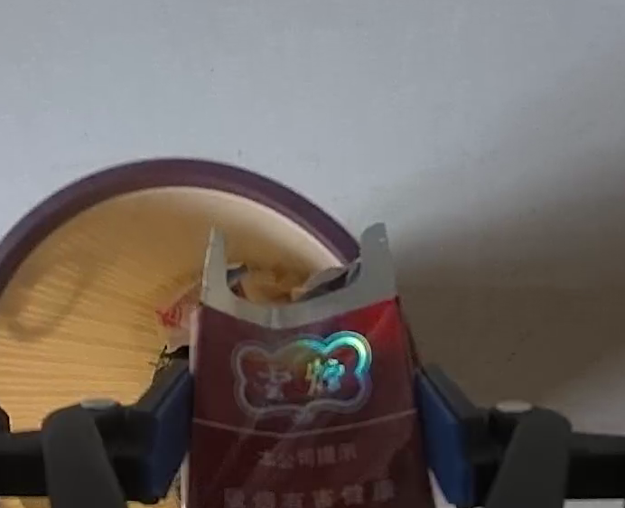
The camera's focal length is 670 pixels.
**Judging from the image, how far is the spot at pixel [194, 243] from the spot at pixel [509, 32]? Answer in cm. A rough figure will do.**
35 centimeters.

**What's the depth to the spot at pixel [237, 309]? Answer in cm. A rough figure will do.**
14 centimeters.

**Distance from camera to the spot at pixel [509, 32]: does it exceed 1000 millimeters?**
No.

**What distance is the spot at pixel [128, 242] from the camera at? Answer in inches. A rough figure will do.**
15 inches.

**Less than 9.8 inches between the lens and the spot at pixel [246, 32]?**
No.

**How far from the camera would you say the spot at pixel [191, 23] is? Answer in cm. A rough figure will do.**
62 centimeters.

